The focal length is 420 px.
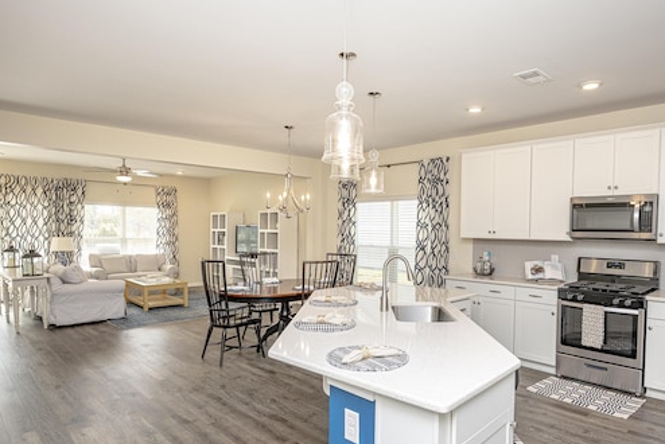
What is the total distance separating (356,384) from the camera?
1523 mm

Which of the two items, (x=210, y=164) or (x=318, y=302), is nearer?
(x=318, y=302)

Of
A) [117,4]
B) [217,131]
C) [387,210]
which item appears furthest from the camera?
[387,210]

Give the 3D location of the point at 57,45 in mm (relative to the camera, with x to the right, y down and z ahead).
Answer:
(-1791, -1151, 3010)

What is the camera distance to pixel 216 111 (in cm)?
445

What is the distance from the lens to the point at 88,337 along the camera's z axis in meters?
5.65

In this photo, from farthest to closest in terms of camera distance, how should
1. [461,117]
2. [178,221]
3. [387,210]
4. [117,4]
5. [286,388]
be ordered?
[178,221] > [387,210] > [461,117] > [286,388] > [117,4]

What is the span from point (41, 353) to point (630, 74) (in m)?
6.36

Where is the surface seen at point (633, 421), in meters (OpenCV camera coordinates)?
(2.24, 1.49, 2.89)

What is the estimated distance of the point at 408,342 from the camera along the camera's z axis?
2019 mm

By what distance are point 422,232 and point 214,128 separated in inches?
115

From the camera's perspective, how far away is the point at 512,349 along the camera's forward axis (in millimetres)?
4226

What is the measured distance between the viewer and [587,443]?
2.61 m

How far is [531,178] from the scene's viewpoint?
4373mm

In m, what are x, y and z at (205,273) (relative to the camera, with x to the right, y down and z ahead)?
(-1.37, 0.57, 4.70)

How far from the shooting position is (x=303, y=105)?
418 cm

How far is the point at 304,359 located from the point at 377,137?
4.15 meters

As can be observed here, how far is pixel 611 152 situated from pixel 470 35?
7.19 feet

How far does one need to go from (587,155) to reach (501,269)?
5.33ft

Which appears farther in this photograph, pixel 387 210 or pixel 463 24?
pixel 387 210

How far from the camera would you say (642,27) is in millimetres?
2380

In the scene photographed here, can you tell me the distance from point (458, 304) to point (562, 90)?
2.02 metres

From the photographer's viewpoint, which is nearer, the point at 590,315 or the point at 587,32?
the point at 587,32
